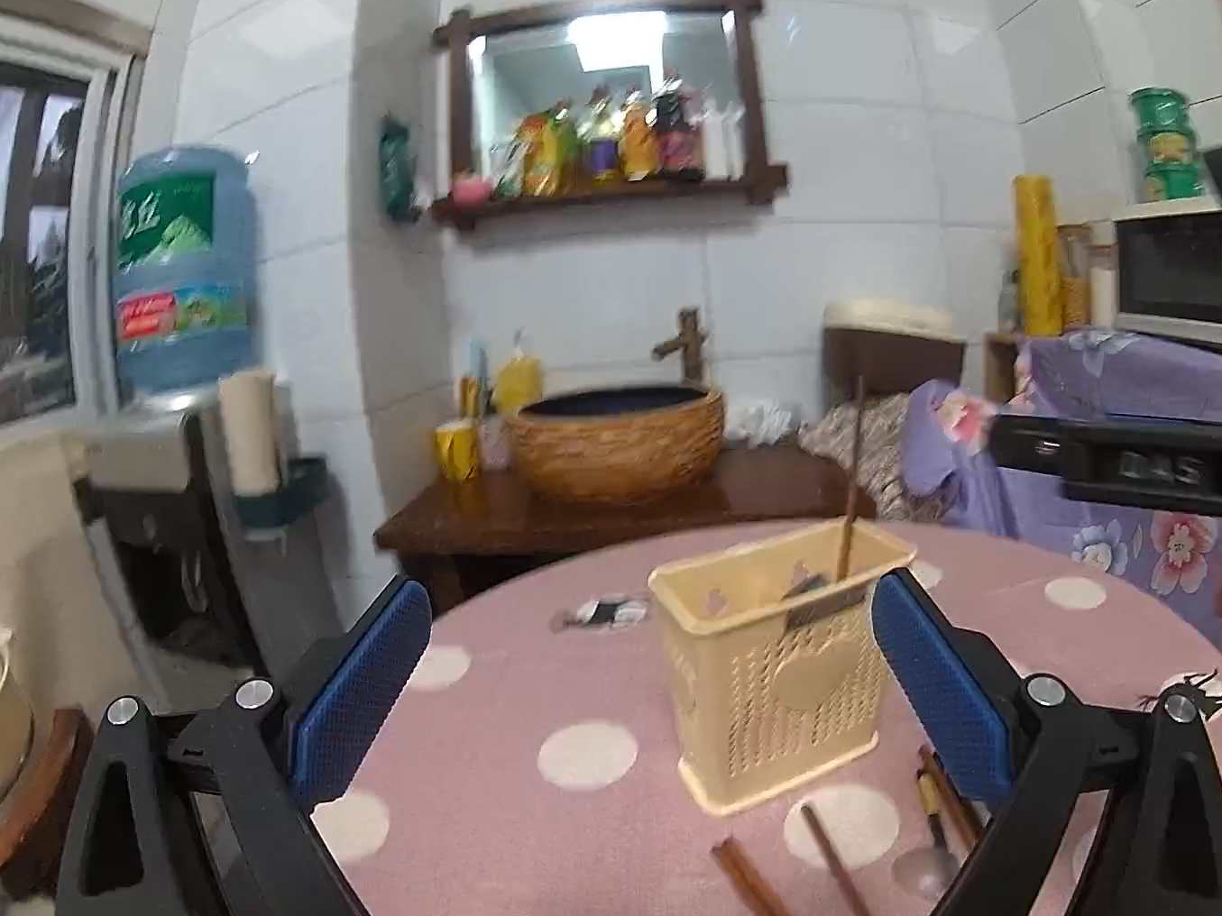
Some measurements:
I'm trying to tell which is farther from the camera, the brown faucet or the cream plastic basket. The more distant is the brown faucet.
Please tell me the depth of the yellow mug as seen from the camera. Roughly 1051mm from the viewpoint.
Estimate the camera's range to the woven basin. Looks like 796mm.
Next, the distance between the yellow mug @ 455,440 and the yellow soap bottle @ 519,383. Looks like 184mm.
